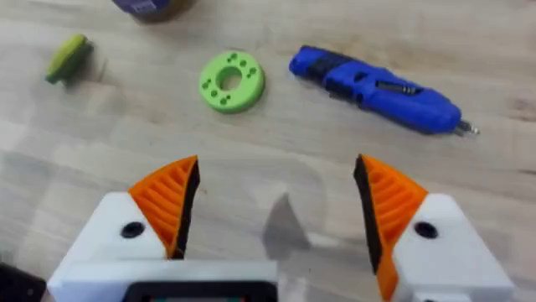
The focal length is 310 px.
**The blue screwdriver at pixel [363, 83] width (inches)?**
1.8 in or so.

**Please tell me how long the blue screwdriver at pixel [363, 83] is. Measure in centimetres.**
I'd say 23.1 cm.

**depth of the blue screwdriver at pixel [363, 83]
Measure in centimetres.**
Roughly 35.3 cm.

